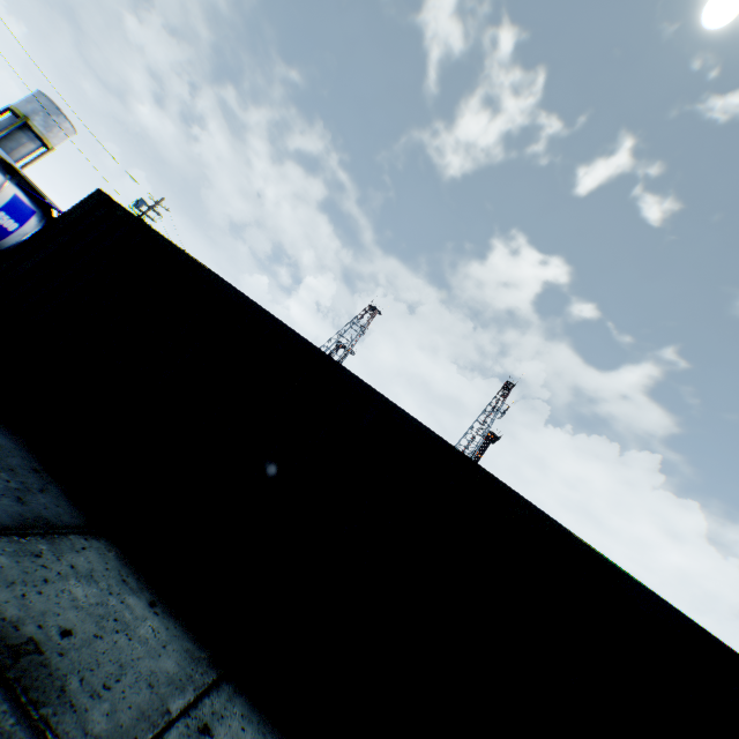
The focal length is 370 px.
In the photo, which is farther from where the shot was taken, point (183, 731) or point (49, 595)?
point (49, 595)

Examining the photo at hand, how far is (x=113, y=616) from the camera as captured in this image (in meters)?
2.94

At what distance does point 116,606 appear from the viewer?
10.00 ft

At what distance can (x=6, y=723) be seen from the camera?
5.93ft

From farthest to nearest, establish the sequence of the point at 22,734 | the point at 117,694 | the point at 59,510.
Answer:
the point at 59,510 > the point at 117,694 > the point at 22,734

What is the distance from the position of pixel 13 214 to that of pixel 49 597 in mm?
13695

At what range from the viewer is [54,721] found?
1.97 m

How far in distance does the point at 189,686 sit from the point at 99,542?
1.67 m

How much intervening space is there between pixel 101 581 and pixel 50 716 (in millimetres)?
1347

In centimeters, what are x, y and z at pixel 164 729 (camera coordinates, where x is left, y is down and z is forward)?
(133, 234, 240)

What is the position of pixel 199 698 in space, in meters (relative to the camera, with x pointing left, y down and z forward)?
(1.31, 2.54, 2.85)

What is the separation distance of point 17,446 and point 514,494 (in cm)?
547

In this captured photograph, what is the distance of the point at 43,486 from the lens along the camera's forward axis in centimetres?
377

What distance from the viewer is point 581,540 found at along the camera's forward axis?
12.4ft

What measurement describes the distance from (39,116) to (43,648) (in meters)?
52.7

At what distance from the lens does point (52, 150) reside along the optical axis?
38531 mm

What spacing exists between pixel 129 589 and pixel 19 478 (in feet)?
5.12

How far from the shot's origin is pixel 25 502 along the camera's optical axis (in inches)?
132

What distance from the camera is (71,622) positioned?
2.59m

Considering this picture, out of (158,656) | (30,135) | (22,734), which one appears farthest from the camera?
(30,135)

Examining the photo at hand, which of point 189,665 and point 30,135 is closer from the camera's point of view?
point 189,665

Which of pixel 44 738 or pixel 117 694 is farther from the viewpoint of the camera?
pixel 117 694

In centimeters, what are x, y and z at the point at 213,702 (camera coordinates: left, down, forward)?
(123, 263, 291)
